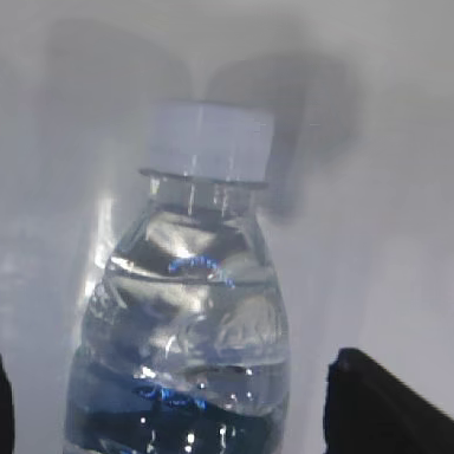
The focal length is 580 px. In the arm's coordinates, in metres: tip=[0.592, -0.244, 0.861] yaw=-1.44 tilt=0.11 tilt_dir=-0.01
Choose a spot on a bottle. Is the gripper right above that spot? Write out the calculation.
Bottle: pixel (187, 339)
Spot straight below the gripper: (163, 331)
Error right in the picture ≈ 0.006 m
Error up in the picture ≈ -0.002 m
Picture right, in the arm's axes = (cos(yaw), sin(yaw)) = (cos(-1.44), sin(-1.44)) = (0.130, -0.991)
Picture up, in the arm's axes = (-sin(yaw), cos(yaw)) = (0.991, 0.130)
Move = error right × picture right + error up × picture up = 0.006 × (0.130, -0.991) + (-0.002) × (0.991, 0.130) = (-0.001, -0.006) m
Target = tip + move = (0.592, -0.244) + (-0.001, -0.006) = (0.591, -0.250) m
Length of the move = √((-0.001)² + (-0.006)²) = 0.006 m
Lined up (within 0.02 m)? 0.006 < 0.02, so yes
